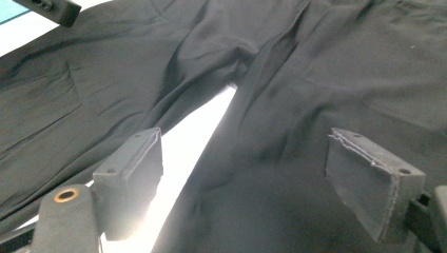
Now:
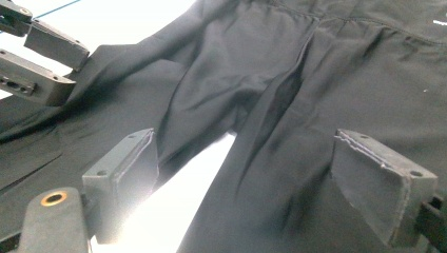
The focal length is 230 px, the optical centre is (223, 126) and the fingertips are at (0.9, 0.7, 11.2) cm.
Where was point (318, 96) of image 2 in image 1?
[314, 54]
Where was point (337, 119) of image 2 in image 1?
[330, 73]
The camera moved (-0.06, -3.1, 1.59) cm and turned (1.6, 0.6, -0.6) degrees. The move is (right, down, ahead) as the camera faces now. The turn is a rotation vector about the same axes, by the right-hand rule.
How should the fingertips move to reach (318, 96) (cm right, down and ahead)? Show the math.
In image 1: (314, 54)
Lens distortion: small
With the camera's turn undone = (314, 54) rotated by (-1.6, -0.6, 0.6) degrees = (311, 62)
Parallax in y = 62 - 96 = -34 px
Pixels from centre = 62 - 126 = -64 px
Depth = (focal length × move down - pixels from centre × move ahead) / parallax = (230 × (-3.1) - (-64) × 1.59) / (-34) = (-713 - (-101.76)) / (-34) = -611.24 / (-34) = 18.0 cm
Right of the camera = (x - centre x) × depth / focal length = (318 - 223) × 18.0 / 230 = 7.4 cm
Down from the camera = (y - centre y) × depth / focal length = (96 - 126) × 18.0 / 230 = -2.3 cm
From the fingertips = (right, down, depth) - fingertips = (7.4, -2.3, 18.0) - (0.9, 0.7, 11.2) = (6.5, -3.0, 6.8) cm
Is that point where the fingertips would close? no
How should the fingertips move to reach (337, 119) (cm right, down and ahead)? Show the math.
In image 1: (330, 73)
Lens distortion: small
With the camera's turn undone = (330, 73) rotated by (-1.6, -0.6, 0.6) degrees = (327, 81)
Parallax in y = 81 - 119 = -38 px
Pixels from centre = 81 - 126 = -45 px
Depth = (focal length × move down - pixels from centre × move ahead) / parallax = (230 × (-3.1) - (-45) × 1.59) / (-38) = (-713 - (-71.55)) / (-38) = -641.45 / (-38) = 16.9 cm
Right of the camera = (x - centre x) × depth / focal length = (337 - 223) × 16.9 / 230 = 8.4 cm
Down from the camera = (y - centre y) × depth / focal length = (119 - 126) × 16.9 / 230 = -0.5 cm
From the fingertips = (right, down, depth) - fingertips = (8.4, -0.5, 16.9) - (0.9, 0.7, 11.2) = (7.5, -1.2, 5.7) cm
Is that point where the fingertips would close? no
